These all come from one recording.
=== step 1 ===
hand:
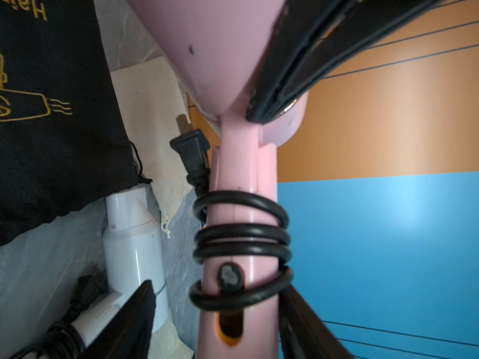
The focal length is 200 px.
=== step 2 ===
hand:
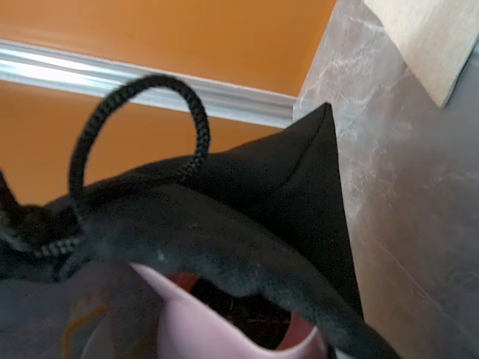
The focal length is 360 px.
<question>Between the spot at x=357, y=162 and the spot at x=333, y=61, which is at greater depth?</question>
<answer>It would be the spot at x=333, y=61.</answer>
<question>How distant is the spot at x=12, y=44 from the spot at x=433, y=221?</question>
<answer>About 696 mm.</answer>
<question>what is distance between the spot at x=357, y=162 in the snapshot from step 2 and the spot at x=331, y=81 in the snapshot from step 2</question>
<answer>Around 144 mm.</answer>
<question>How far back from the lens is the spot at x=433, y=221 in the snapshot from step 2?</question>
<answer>178 mm or so.</answer>
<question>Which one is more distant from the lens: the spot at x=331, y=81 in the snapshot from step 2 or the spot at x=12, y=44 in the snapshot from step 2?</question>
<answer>It's the spot at x=12, y=44 in the snapshot from step 2.</answer>
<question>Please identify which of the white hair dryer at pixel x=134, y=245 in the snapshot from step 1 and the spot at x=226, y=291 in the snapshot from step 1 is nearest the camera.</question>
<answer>It looks like the spot at x=226, y=291 in the snapshot from step 1 is nearer.</answer>
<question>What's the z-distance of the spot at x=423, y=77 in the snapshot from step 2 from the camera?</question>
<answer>Maybe 204 mm.</answer>
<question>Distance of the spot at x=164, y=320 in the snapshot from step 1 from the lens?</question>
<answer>I'd say 241 mm.</answer>
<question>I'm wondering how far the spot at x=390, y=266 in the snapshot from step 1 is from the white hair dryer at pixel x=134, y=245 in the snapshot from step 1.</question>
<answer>They're about 517 mm apart.</answer>
